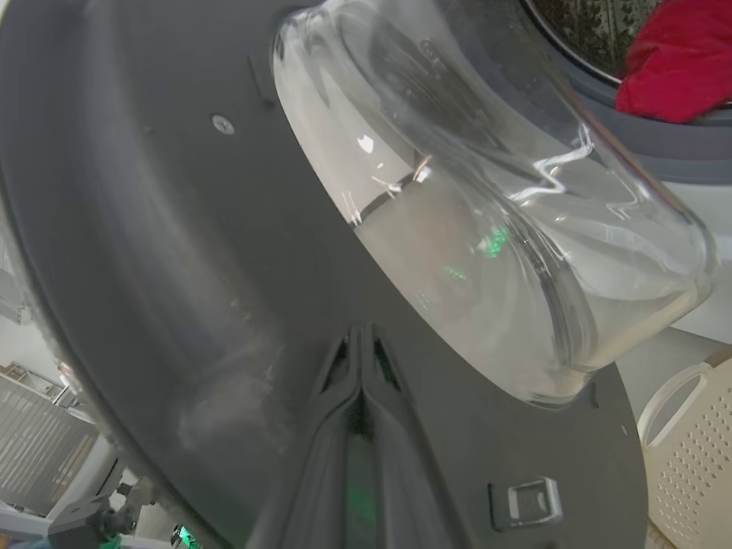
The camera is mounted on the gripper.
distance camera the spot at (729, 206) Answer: 318 mm.
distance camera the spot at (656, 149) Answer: 340 mm.
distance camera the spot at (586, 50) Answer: 366 mm.
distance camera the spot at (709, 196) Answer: 326 mm.
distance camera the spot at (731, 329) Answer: 432 mm.
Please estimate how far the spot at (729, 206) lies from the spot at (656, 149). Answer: 75 mm.
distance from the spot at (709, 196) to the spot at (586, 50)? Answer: 170 mm.
